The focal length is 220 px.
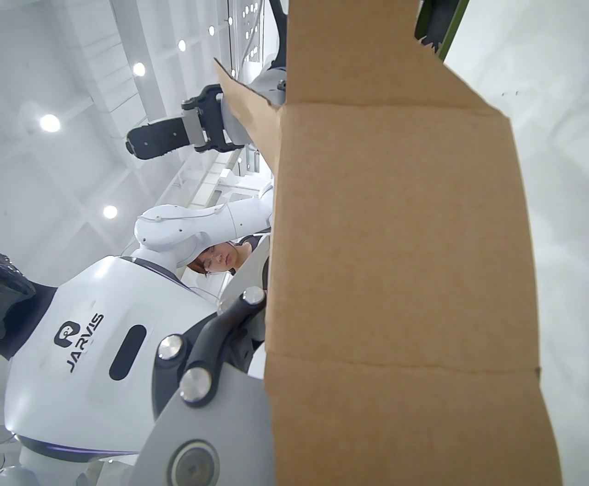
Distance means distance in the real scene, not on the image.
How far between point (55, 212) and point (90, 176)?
2.698ft

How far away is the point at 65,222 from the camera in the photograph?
335.0 cm

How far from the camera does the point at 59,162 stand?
3.225 metres

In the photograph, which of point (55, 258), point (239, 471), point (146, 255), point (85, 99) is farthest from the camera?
point (85, 99)

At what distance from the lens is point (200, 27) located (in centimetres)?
475.1

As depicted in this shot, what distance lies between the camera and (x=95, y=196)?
3.684 metres

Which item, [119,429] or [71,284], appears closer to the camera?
[119,429]

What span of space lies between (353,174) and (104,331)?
36.3cm

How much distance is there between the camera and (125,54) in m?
3.716

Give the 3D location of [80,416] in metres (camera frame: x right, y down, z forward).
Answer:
(-0.246, 0.222, 0.234)

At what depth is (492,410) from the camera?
1.74 inches

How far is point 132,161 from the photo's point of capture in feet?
13.266

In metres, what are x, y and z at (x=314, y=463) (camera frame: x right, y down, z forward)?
(0.006, 0.051, 0.045)

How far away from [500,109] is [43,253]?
4.831 m

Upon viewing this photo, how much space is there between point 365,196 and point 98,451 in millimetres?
433

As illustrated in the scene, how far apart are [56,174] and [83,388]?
4.565 m

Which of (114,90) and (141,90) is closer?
(114,90)

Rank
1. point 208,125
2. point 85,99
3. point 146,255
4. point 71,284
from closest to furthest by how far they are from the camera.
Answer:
point 208,125 < point 71,284 < point 146,255 < point 85,99

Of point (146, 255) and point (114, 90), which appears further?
point (114, 90)

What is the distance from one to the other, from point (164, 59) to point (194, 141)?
18.770ft

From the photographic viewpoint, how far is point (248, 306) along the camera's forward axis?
0.079m

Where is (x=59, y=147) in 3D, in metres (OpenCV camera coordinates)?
(-3.541, -1.333, 3.189)

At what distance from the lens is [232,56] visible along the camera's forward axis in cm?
591.4
